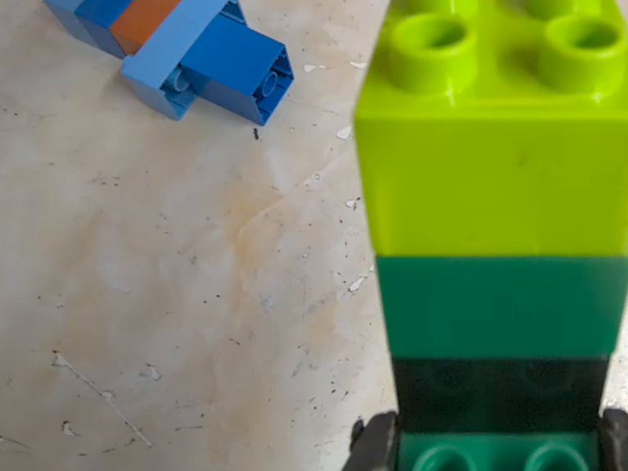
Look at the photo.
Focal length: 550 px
> Is pixel (x=104, y=462) more in the foreground than pixel (x=561, y=414)?
1. Yes
2. No
2
> What's the distance from my viewpoint to pixel (x=245, y=453)?
1. 155.9 centimeters
2. 86.6 centimeters
3. 48.1 centimeters
4. 26.7 centimeters
4
> Compute the depth of pixel (x=128, y=306) in camera coordinates.
1. 14.6 centimeters
2. 3.7 centimeters
3. 7.3 centimeters
4. 29.1 centimeters
4
> Please report the distance between the lens and pixel (x=363, y=374).
1. 39.2 centimeters
2. 26.8 centimeters
2
> distance from camera to pixel (x=158, y=184)?
1. 30.7 centimeters
2. 66.6 centimeters
3. 45.2 centimeters
1
> Guess how far pixel (x=173, y=251) is from the lens.
1. 135.6 centimeters
2. 63.4 centimeters
3. 29.6 centimeters
3
